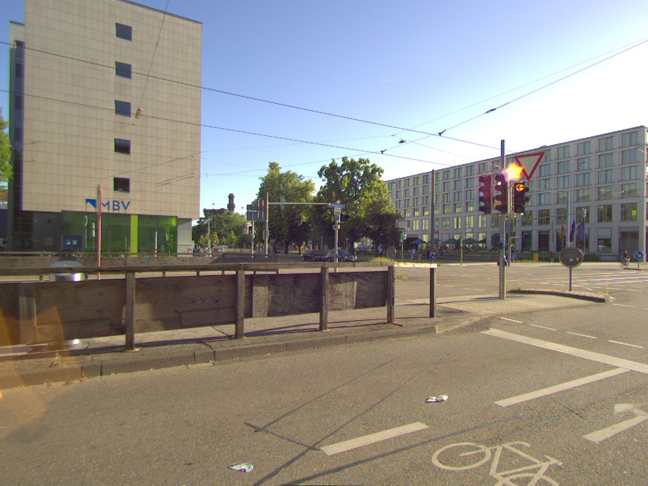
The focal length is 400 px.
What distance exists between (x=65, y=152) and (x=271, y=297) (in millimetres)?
35455

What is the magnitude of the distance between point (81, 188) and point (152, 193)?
5672 millimetres

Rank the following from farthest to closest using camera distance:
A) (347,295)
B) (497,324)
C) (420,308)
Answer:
(420,308) → (497,324) → (347,295)

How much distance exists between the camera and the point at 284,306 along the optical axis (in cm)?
620

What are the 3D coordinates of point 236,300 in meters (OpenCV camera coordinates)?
(-1.26, 0.79, 5.70)

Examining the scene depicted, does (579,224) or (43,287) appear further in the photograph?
(579,224)

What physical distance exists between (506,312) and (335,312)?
3.93 metres

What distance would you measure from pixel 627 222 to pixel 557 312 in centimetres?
7939

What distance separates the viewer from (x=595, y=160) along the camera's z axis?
76.7m

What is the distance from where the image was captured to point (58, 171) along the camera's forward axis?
109ft

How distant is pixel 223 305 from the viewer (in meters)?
5.60

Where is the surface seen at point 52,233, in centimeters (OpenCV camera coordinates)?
(-2283, -74, 3327)

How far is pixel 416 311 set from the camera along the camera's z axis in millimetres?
8367

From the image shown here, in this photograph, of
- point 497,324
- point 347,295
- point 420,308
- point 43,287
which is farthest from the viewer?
point 420,308

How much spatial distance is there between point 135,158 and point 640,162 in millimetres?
80254

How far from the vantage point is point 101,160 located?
114 ft

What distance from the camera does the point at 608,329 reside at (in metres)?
7.44

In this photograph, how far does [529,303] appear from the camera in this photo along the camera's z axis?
33.1 feet

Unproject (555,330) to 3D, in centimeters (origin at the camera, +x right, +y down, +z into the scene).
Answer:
(423, 154, 732)

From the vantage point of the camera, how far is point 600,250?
75.3m

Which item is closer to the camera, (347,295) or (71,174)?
(347,295)

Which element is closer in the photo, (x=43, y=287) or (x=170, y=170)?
(x=43, y=287)

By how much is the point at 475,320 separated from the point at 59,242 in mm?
30988
